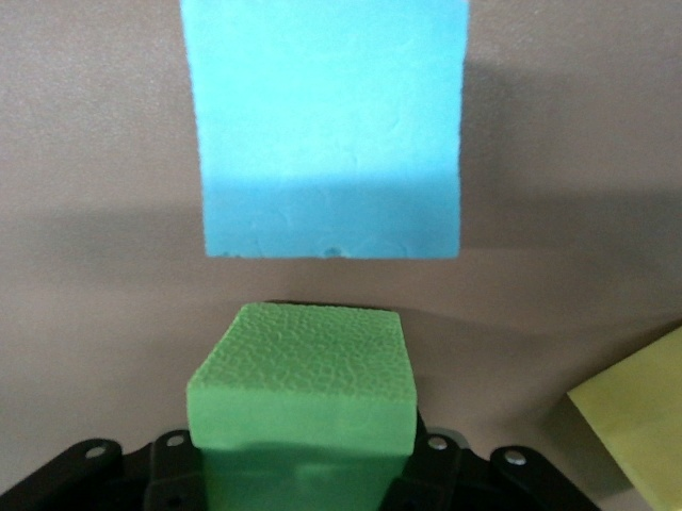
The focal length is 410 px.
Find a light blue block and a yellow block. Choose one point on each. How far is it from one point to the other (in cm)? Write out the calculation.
Light blue block: pixel (330, 128), depth ≈ 8.8 cm
Yellow block: pixel (639, 415), depth ≈ 13.6 cm
Gap across the image ≈ 12.9 cm
Depth gap = 13.6 − 8.8 = 4.8 cm
Total distance = √(gap across the image² + depth gap²) = √(12.9² + 4.8²) = 13.8 cm
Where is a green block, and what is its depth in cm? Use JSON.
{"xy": [301, 394], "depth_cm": 10.2}
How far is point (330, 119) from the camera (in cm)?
8.8
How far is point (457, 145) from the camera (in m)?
0.09
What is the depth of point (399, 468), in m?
0.10
